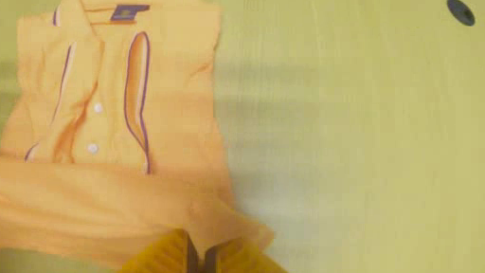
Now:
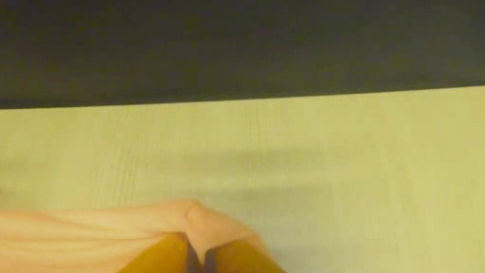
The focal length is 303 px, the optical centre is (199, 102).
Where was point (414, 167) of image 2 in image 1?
out of view
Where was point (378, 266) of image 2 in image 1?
[350, 17]
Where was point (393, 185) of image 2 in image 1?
out of view
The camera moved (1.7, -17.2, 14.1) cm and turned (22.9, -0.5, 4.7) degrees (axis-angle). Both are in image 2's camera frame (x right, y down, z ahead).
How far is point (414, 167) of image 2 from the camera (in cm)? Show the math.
Match in image 1: out of view, so can't triangulate
Estimated depth ≈ 28.0 cm
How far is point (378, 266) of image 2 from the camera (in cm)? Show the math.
Match in image 1: (350, 17)
Lens distortion: too large to triangulate
Estimated depth ≈ 20.9 cm
